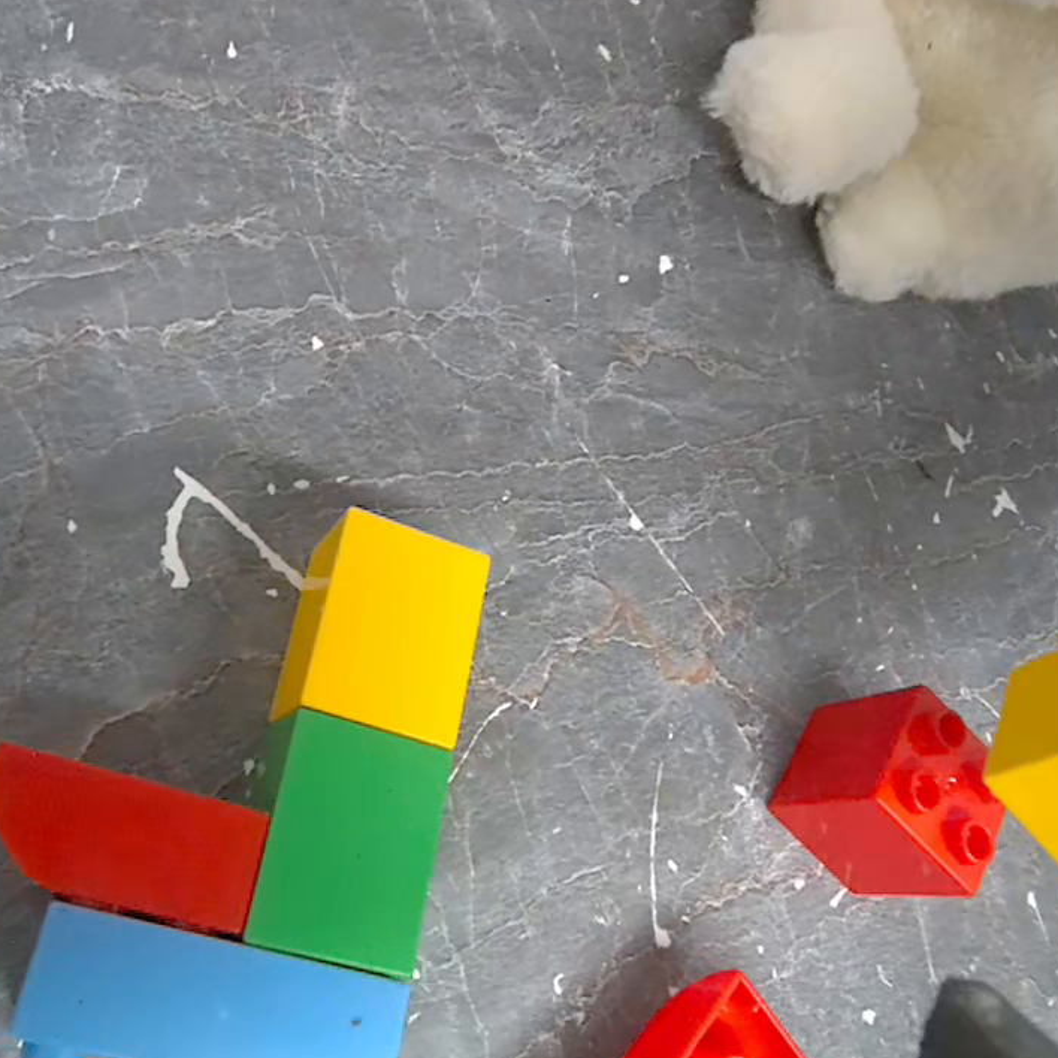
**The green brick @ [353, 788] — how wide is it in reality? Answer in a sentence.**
The green brick @ [353, 788] is roughly 3.1 centimetres across.

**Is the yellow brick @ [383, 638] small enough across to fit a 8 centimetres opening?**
yes

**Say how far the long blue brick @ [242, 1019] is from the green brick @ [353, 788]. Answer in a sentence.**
The direct distance between the long blue brick @ [242, 1019] and the green brick @ [353, 788] works out to 4.0 centimetres.

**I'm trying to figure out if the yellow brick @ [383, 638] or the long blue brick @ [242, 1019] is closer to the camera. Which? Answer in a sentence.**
Between the yellow brick @ [383, 638] and the long blue brick @ [242, 1019], the one that comes first in depth is the long blue brick.

